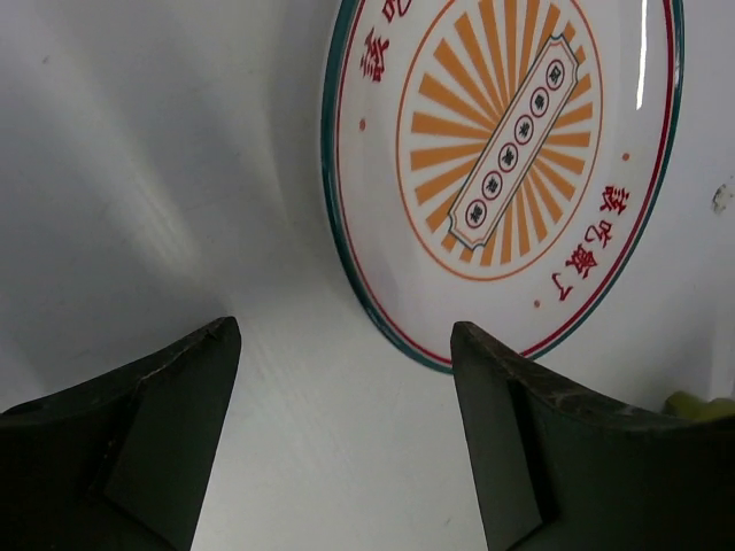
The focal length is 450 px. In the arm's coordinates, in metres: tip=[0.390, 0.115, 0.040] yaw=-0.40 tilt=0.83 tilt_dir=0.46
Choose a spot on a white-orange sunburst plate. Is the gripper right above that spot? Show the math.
White-orange sunburst plate: at (498, 131)
Where the gripper would land: (310, 311)
Gap right in the image ≈ 0.088 m
Gap up in the image ≈ 0.065 m
Image right, in the arm's axes = (cos(yaw), sin(yaw)) = (cos(-0.40), sin(-0.40)) = (0.921, -0.389)
Image up, in the arm's axes = (-sin(yaw), cos(yaw)) = (0.389, 0.921)
Move = gap right · image right + gap up · image up = 0.088 · (0.921, -0.389) + 0.065 · (0.389, 0.921) = (0.106, 0.026) m
New position = tip + move = (0.390, 0.115) + (0.106, 0.026) = (0.496, 0.141) m
Distance to move = √(0.106² + 0.026²) = 0.109 m
Lined up (within 0.02 m)? 0.109 ≥ 0.02, so no
